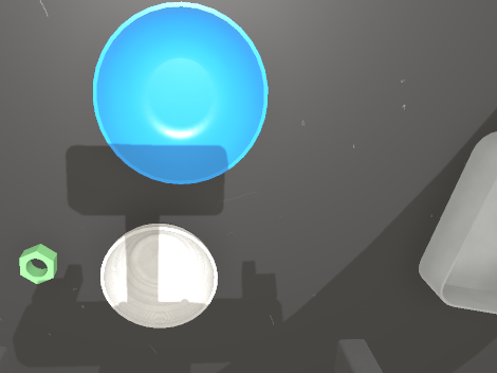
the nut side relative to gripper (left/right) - Left.
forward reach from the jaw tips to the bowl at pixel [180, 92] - 30.9 cm.
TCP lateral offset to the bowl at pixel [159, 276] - 2.7 cm to the left.
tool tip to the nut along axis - 30.8 cm.
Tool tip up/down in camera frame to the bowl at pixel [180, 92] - Up.
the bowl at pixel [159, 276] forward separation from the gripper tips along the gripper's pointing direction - 31.5 cm.
